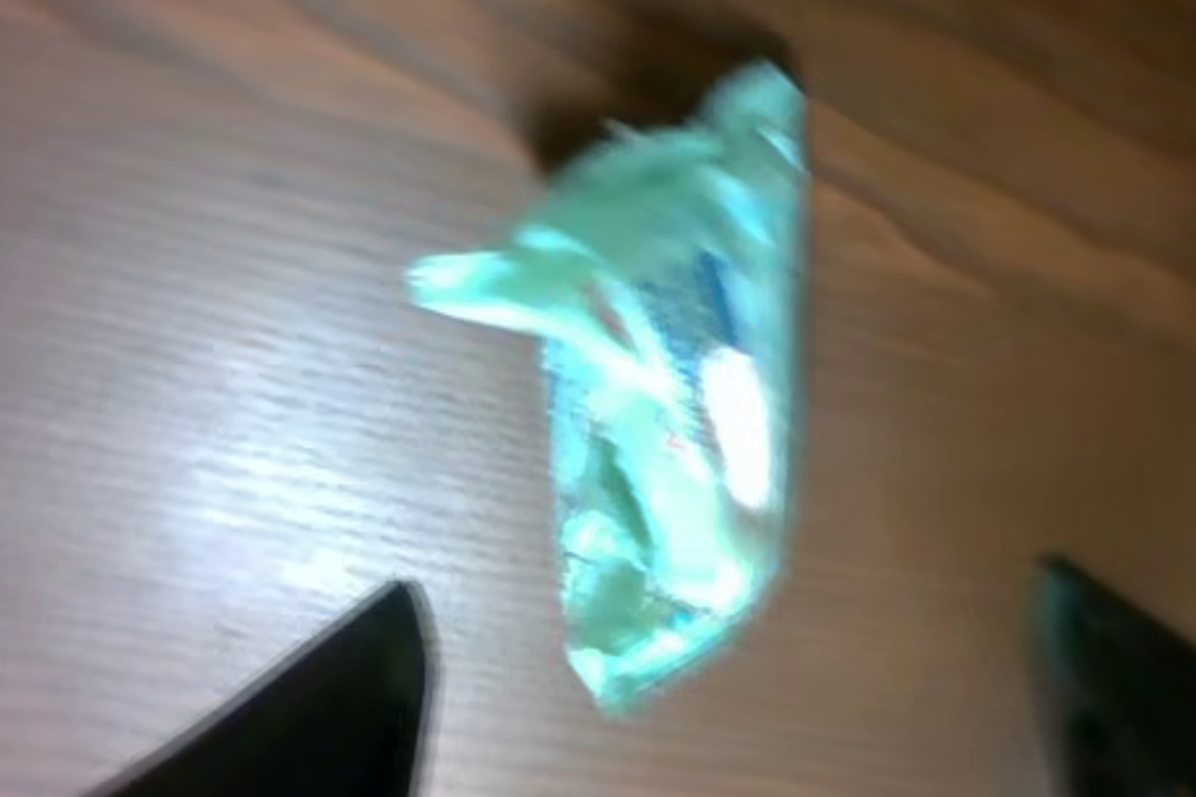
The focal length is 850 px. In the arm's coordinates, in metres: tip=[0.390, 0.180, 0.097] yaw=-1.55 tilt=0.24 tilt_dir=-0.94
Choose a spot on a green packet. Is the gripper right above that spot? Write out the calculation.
Green packet: at (642, 269)
Where the gripper would land: (637, 420)
Offset right in the picture: about 0.002 m
Offset up in the picture: about 0.028 m
Picture right, in the arm's axes = (cos(yaw), sin(yaw)) = (cos(-1.55), sin(-1.55)) = (0.021, -1.000)
Picture up, in the arm's axes = (-sin(yaw), cos(yaw)) = (1.000, 0.021)
Move = offset right * picture right + offset up * picture up = 0.002 * (0.021, -1.000) + 0.028 * (1.000, 0.021) = (0.028, -0.001) m
New position = tip + move = (0.390, 0.180) + (0.028, -0.001) = (0.418, 0.179) m
Distance to move = sqrt(0.028^2 + (-0.001)^2) = 0.028 m
Lined up (within 0.02 m)? 0.028 >= 0.02, so no
